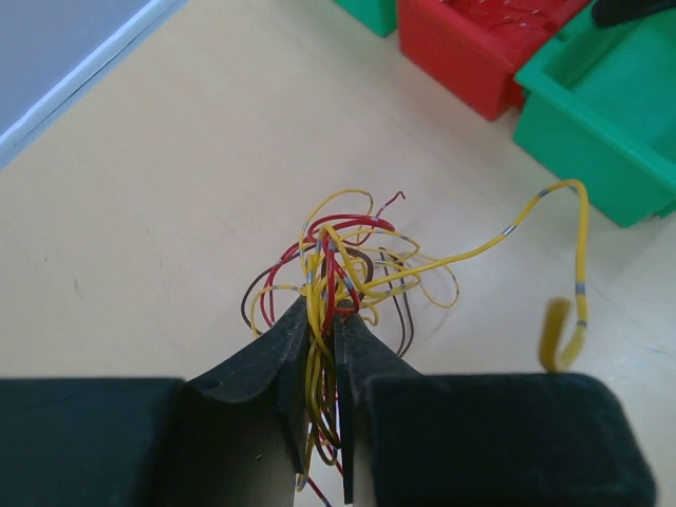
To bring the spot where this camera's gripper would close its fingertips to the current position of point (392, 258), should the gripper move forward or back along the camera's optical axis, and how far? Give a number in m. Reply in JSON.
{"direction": "forward", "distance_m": 0.152}

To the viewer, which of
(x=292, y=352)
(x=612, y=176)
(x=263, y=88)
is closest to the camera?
(x=292, y=352)

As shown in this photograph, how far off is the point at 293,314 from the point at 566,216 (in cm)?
24.4

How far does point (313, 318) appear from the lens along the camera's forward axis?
12.3 cm

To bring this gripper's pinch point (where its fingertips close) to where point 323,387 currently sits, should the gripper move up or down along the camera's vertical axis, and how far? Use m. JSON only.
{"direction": "down", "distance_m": 0.020}

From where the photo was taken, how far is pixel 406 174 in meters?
0.317

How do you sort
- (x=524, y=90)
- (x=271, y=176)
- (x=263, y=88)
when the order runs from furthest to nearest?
1. (x=263, y=88)
2. (x=271, y=176)
3. (x=524, y=90)

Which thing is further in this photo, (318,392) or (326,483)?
(326,483)

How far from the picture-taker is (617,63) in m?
0.305

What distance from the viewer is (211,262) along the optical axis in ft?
1.078

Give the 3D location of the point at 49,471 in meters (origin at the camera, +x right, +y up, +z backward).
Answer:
(-0.021, -0.016, -0.030)

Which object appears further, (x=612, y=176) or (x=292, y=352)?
(x=612, y=176)

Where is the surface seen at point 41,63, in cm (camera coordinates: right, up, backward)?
(-28.4, 18.6, -38.9)

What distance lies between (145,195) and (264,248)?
123 mm

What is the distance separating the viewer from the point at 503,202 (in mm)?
299

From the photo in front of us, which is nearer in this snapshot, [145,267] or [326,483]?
[326,483]

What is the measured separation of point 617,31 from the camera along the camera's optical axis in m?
0.296

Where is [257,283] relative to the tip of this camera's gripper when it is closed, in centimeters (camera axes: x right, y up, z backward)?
(-5.8, -0.2, -16.8)

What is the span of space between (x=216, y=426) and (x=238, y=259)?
0.944 feet

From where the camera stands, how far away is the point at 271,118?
35.1 cm

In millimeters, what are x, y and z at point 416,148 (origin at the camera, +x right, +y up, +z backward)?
(59, 86, -321)

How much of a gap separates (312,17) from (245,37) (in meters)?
0.064

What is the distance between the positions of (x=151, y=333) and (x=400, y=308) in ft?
0.640

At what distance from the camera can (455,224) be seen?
0.301m

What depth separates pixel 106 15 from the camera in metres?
0.396

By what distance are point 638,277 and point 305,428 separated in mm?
259

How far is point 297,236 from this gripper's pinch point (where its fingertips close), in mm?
177
